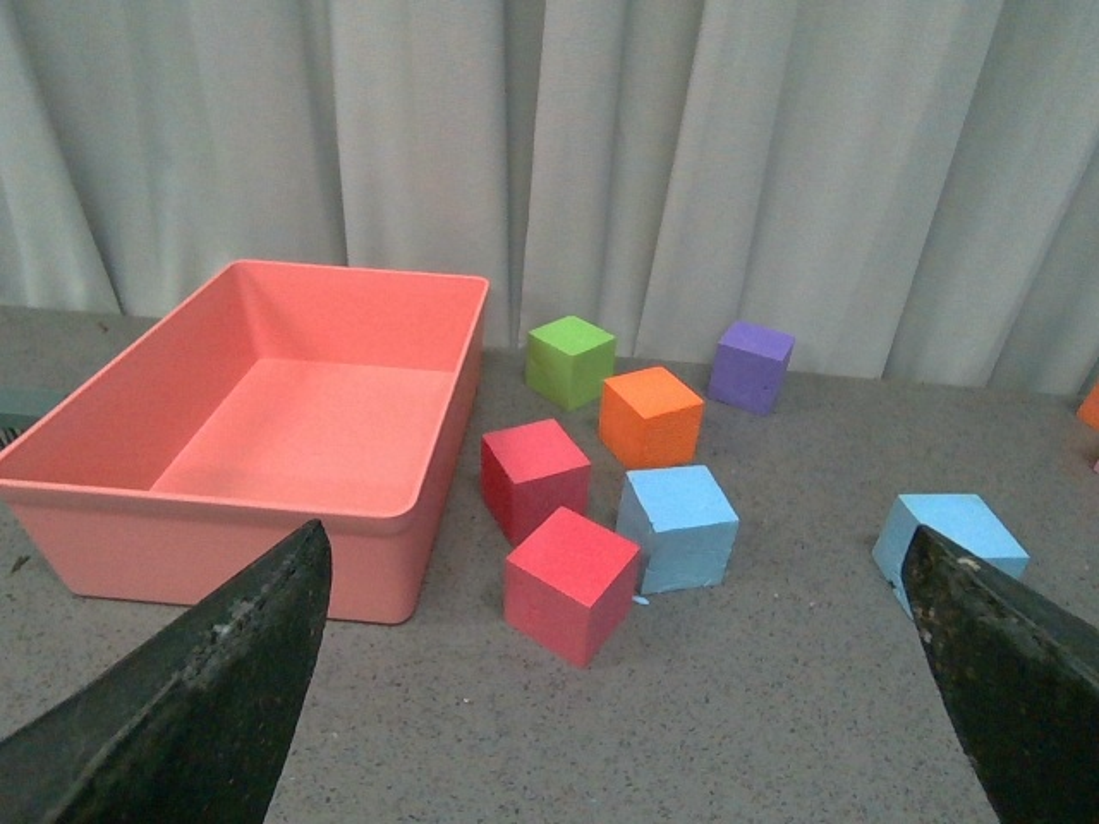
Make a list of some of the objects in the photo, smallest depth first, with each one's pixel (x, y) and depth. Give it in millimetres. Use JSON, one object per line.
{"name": "red cube", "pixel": [569, 584], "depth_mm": 389}
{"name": "light blue cube", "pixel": [684, 526], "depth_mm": 432}
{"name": "light blue cube", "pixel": [967, 521], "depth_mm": 449}
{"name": "red cube", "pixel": [529, 471], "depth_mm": 471}
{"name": "orange cube", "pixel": [649, 419], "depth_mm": 536}
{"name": "gray curtain", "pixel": [900, 189], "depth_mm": 617}
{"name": "green cube", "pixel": [569, 359], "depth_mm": 618}
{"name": "pink plastic bin", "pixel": [275, 397], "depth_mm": 636}
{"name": "purple cube", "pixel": [751, 364], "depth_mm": 638}
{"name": "orange cube", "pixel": [1087, 412], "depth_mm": 681}

